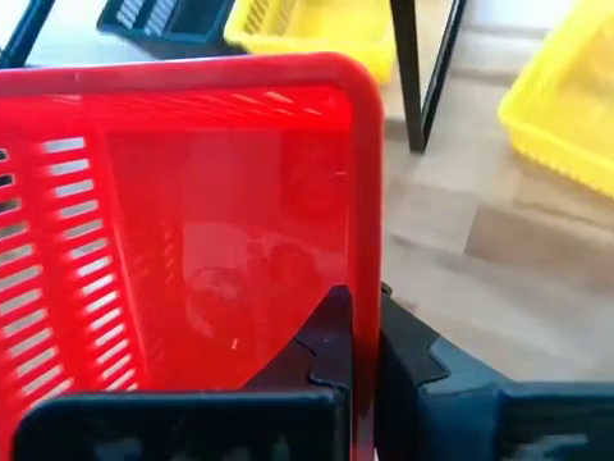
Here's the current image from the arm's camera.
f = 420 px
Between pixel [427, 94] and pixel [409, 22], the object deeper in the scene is pixel [427, 94].
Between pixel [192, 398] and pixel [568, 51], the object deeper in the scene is pixel [568, 51].
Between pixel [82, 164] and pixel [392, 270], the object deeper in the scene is pixel [392, 270].
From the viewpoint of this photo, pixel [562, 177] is 29 centimetres away.
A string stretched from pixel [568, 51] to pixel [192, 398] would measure 35 centimetres.
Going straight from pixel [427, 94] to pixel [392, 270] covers 14 centimetres.
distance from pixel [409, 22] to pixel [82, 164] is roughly 15 centimetres
